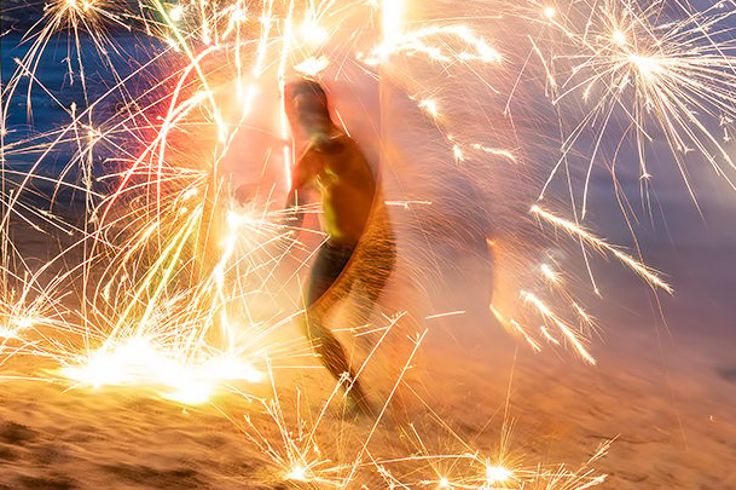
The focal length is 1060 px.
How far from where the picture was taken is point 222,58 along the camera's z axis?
750 cm

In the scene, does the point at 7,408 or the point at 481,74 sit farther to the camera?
the point at 481,74

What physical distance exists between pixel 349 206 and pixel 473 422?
1.64m

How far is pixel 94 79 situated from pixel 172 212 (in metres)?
33.3

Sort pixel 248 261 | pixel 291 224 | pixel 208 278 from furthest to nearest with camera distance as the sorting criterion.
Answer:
pixel 248 261 → pixel 208 278 → pixel 291 224

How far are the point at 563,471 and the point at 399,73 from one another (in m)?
13.1

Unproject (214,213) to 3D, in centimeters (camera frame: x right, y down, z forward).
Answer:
(-79, -17, 551)

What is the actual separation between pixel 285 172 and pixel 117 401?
1546 mm

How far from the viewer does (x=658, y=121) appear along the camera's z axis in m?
31.4

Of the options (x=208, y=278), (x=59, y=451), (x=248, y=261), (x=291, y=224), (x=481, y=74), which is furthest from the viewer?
(x=481, y=74)

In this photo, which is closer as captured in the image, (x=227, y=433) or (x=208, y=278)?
(x=227, y=433)

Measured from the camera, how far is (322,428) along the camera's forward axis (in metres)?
5.79

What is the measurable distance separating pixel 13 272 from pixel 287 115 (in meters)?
4.48

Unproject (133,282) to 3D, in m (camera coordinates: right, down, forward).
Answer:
(-2.09, 0.32, 9.62)

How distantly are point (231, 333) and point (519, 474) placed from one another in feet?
7.81

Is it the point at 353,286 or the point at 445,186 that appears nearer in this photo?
the point at 353,286

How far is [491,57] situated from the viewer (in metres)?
5.97

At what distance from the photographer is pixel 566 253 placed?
13268mm

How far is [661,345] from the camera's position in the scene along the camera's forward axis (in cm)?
882

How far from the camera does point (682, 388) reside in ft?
24.9

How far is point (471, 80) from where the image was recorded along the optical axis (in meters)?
23.0

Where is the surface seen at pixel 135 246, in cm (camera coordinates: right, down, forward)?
(-204, 0, 947)

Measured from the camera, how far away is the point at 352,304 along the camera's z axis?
5788mm
